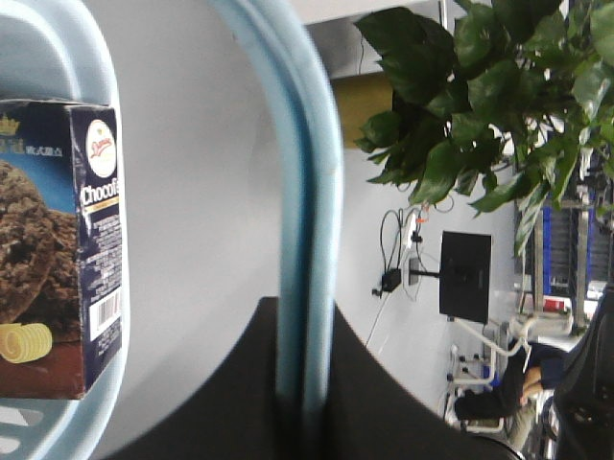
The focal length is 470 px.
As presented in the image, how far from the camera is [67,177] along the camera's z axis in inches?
7.13

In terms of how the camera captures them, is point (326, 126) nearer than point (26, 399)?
Yes

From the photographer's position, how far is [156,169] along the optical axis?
1.188 m

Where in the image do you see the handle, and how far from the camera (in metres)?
[307, 172], 0.083 metres

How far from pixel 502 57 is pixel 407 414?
4.494 feet

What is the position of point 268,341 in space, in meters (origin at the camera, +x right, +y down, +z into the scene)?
(-0.006, 0.025, 0.093)

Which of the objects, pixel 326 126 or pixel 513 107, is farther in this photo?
pixel 513 107

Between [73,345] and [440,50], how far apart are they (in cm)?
144.2

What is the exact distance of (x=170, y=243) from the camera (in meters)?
1.246

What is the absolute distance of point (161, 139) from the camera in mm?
1193

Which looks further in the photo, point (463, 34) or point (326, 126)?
point (463, 34)

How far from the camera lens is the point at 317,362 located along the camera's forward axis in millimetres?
84

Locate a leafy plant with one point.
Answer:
(480, 86)

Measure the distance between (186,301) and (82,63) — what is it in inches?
35.96

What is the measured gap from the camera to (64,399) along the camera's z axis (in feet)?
0.673

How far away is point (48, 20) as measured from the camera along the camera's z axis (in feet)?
0.687

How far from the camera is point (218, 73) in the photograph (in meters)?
1.349

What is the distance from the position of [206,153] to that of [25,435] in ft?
3.771

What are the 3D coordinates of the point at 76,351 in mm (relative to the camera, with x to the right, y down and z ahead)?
(-89, 56, 193)
